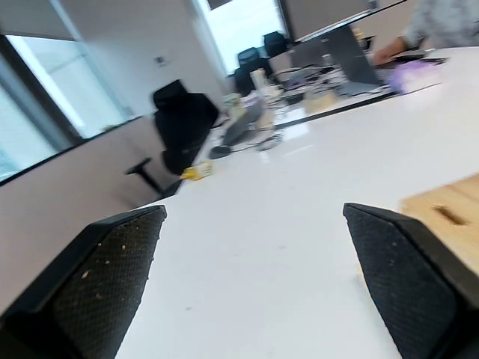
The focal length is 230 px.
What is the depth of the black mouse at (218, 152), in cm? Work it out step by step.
Real size ≈ 7.5 cm
Endpoints: (209, 152), (230, 152)
Size in pixels = 230 - 209 = 21 px
Distance = focal length * real size / size in pixels = 230 * 7.5 / 21 = 82.1 cm
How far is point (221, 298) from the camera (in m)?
0.291
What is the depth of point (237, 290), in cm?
29.2
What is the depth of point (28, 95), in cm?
140.7
